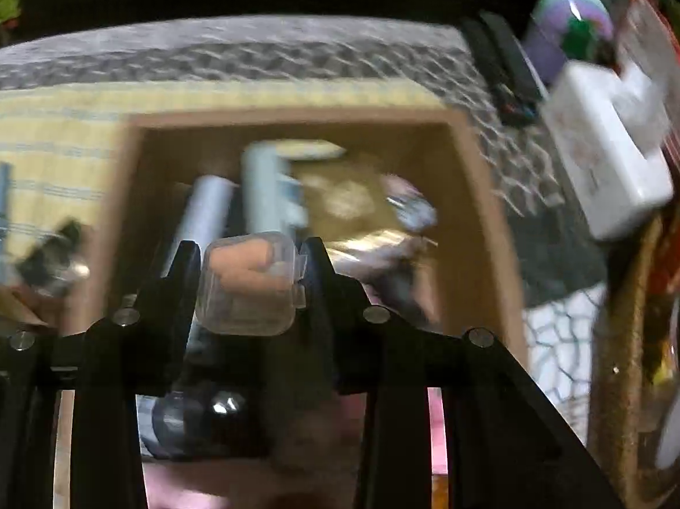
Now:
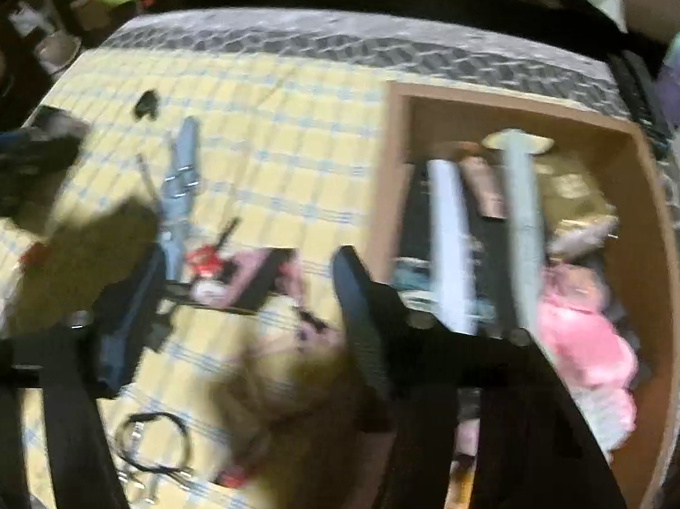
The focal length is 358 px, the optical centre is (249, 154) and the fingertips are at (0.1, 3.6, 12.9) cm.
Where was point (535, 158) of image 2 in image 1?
[311, 169]
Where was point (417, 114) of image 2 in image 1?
[162, 142]
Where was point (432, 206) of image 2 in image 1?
[183, 235]
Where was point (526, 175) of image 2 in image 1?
[274, 197]
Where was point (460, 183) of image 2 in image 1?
[225, 203]
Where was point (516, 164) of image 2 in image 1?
[263, 184]
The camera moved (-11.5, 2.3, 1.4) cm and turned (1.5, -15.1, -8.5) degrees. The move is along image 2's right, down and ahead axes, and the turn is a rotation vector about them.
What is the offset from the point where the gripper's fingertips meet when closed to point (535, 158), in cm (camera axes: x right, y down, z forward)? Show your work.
Same point in image 1: (311, 169)
Lens distortion: too large to triangulate
Depth by eye: about 20.3 cm
Right of the camera: about 21.3 cm
Down from the camera: about 0.3 cm
From the fingertips = (right, down, depth) - fingertips = (21.3, 0.3, 20.3) - (0.1, 3.6, 12.9) = (21.2, -3.3, 7.4) cm
Between the fingers? no
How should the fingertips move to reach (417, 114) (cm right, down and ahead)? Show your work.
Same point in image 1: (162, 142)
Lens distortion: too large to triangulate
Depth by eye: about 23.7 cm
Right of the camera: about 12.1 cm
Down from the camera: about -2.9 cm
From the fingertips = (right, down, depth) - fingertips = (12.1, -2.9, 23.7) - (0.1, 3.6, 12.9) = (12.0, -6.5, 10.8) cm
Between the fingers? no
